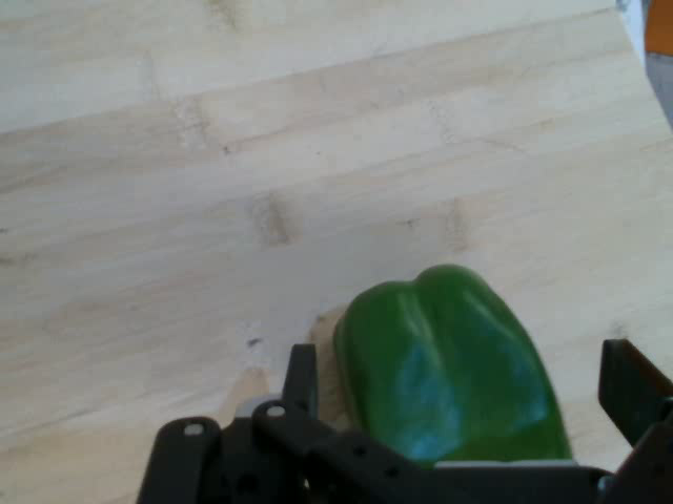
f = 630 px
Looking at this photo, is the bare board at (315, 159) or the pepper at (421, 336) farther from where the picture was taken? The bare board.
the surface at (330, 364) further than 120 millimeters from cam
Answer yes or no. Yes.
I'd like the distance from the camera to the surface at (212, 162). 252 millimeters.
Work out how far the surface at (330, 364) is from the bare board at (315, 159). 84 millimeters.
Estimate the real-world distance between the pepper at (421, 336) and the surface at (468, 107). 130 millimeters.
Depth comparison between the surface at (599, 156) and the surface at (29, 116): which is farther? The surface at (599, 156).
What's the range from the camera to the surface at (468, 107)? 280 millimeters.
